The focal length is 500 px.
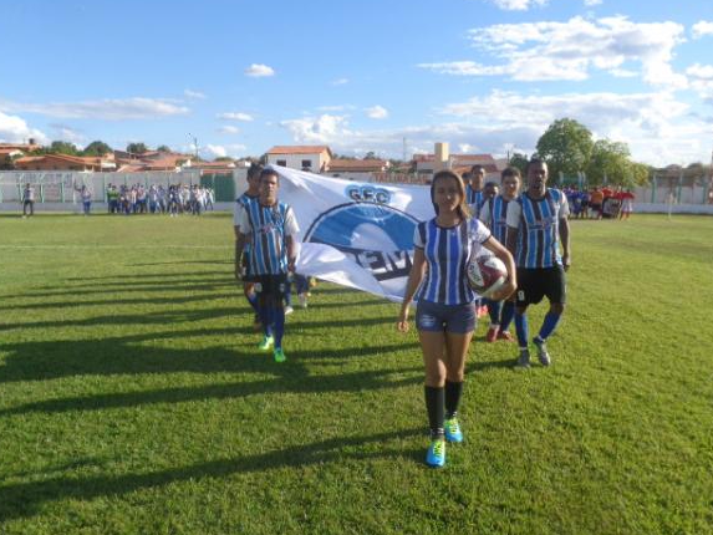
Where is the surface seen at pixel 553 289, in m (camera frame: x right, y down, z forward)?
(2.16, 0.24, 5.52)

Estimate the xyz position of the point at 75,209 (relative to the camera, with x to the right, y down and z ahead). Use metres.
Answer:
(-21.13, -4.35, 37.80)

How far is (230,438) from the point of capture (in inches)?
163

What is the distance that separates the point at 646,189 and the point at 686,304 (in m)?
34.5

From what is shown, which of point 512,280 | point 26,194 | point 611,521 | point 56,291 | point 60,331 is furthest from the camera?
point 26,194

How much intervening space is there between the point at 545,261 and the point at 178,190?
3195 cm

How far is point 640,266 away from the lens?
40.2 ft

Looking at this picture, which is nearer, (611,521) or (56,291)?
(611,521)

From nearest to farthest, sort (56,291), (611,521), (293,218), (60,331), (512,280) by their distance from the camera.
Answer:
(611,521)
(512,280)
(293,218)
(60,331)
(56,291)

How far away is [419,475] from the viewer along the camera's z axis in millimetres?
3643

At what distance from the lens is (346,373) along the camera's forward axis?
5470 millimetres

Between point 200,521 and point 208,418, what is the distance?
1364 mm

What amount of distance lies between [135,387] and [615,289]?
8594mm

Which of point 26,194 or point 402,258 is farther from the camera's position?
point 26,194

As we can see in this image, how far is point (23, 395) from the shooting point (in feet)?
16.3

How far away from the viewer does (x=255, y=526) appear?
313 cm

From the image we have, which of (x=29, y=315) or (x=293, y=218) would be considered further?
(x=29, y=315)

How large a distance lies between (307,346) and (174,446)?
2529 mm

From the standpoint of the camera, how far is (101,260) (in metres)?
13.5

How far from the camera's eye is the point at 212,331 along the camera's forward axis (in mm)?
7105

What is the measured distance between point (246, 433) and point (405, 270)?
11.6ft

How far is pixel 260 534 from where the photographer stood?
3077mm

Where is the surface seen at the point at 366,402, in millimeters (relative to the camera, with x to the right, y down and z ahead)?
(95, 1285, 4791)
